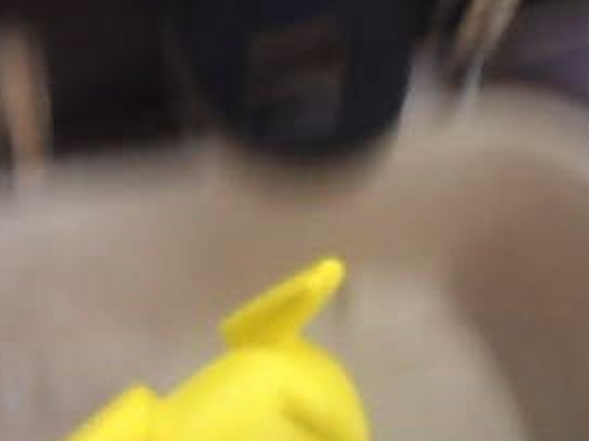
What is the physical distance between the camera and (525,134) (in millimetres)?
181

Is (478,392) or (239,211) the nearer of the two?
(239,211)

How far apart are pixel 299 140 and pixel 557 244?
0.071 m

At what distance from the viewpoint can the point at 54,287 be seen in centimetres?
17.3

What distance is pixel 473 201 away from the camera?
0.629 ft

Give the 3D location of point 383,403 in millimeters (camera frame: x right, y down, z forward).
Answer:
(19, 39, 210)

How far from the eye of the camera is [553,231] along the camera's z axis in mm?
193

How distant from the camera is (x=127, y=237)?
170 mm

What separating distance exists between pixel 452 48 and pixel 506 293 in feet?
0.183

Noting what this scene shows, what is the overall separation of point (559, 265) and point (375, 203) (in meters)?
0.044

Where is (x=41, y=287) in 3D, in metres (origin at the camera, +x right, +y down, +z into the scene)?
(-0.041, 0.011, 0.172)

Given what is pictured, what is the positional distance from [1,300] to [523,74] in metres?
0.139

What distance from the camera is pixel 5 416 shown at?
0.186 metres

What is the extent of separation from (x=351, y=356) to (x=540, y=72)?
0.092 metres

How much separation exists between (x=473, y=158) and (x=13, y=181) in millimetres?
80

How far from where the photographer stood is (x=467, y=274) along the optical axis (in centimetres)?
20.9

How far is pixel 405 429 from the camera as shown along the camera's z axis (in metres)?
0.208

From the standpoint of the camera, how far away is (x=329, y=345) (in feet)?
0.694

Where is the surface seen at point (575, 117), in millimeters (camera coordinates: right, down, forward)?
(72, -26, 244)

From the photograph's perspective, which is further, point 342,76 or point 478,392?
point 478,392
